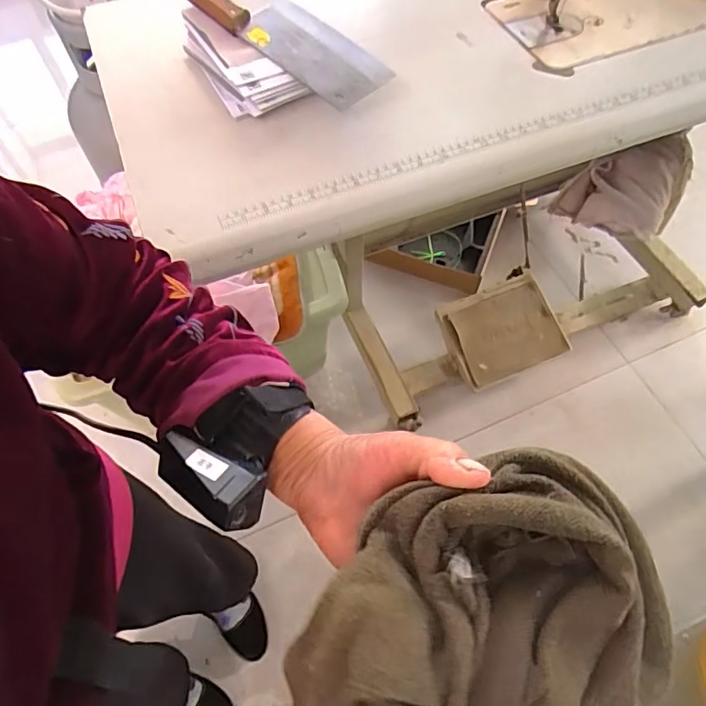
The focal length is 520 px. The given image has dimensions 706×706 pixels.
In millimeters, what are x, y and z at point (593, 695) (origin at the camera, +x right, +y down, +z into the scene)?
(89, 127, 204)

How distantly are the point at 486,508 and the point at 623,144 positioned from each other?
1.910ft

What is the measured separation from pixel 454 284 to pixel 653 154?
2.215ft

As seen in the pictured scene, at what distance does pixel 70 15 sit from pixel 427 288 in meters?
1.011

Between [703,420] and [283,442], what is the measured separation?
4.356 ft

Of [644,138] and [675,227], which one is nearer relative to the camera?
[644,138]

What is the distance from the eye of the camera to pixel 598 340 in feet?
4.516

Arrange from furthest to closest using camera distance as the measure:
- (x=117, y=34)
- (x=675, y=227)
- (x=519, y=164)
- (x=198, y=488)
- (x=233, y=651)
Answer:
1. (x=675, y=227)
2. (x=233, y=651)
3. (x=117, y=34)
4. (x=519, y=164)
5. (x=198, y=488)

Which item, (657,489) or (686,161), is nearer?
(686,161)

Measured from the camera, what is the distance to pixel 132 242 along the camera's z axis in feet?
1.068

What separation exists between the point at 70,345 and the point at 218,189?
0.330 m

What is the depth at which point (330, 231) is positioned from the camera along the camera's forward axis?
1.800 feet

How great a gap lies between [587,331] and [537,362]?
0.634ft

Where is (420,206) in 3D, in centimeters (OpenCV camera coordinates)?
(7.5, -16.3, 58.2)

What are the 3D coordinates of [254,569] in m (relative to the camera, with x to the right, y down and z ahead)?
(-0.196, 0.426, 1.050)

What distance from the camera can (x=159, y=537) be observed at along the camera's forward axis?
61.3cm

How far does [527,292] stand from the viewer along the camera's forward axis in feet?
4.290

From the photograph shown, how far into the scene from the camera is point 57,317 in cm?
26.3

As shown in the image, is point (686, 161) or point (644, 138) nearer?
point (644, 138)

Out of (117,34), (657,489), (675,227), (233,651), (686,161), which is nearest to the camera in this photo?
(117,34)

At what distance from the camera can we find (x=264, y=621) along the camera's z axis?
1058 millimetres

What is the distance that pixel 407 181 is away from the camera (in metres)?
0.566

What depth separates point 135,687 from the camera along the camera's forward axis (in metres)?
0.874
